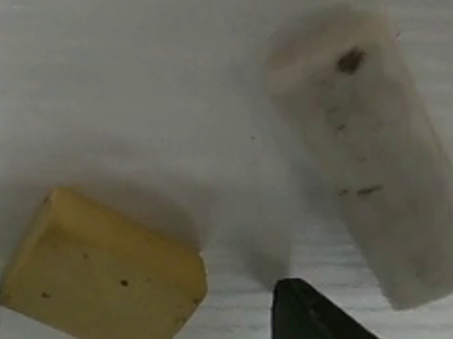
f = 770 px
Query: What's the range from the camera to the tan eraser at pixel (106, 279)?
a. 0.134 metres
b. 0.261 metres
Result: a. 0.134 metres
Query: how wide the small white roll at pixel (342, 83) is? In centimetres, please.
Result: 2.0 centimetres
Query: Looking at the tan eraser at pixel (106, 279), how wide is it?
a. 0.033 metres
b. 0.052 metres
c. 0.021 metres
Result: a. 0.033 metres
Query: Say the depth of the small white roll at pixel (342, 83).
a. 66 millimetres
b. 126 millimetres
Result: b. 126 millimetres
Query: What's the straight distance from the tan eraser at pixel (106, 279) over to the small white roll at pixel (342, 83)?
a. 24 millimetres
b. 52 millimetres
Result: b. 52 millimetres
